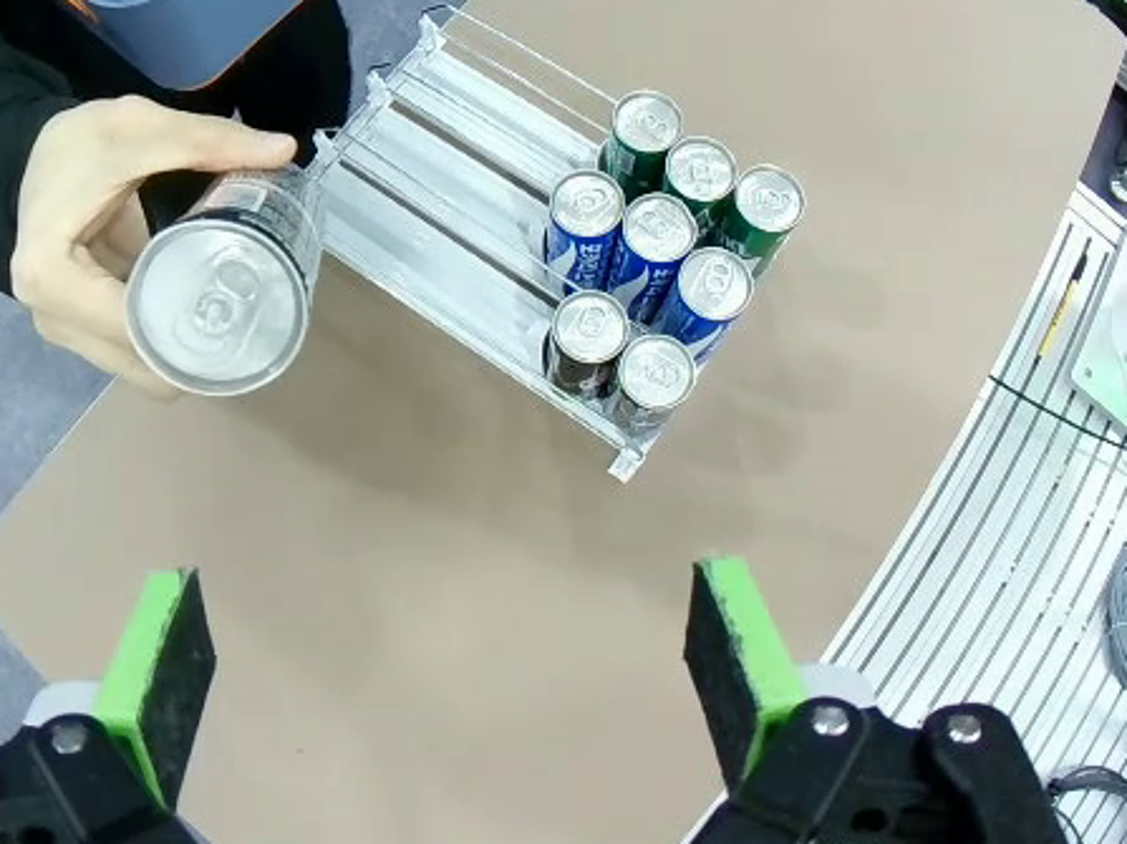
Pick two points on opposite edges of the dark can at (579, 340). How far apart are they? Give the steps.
True size ~ 4.7 cm
Endpoints: (551, 331), (618, 354)
Apparent size = sqrt((618 - 551)**2 + (354 - 331)**2) = 71 px
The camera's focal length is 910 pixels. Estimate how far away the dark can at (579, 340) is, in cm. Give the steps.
Distance = focal length * true size / apparent size = 910 * 4.7 / 71 = 60.2 cm
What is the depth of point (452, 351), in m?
0.73
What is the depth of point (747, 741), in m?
0.11
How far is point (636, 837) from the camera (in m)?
0.60
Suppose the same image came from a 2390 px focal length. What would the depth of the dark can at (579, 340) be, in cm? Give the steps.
Distance = focal length * true size / apparent size = 2390 * 4.7 / 71 = 158.2 cm
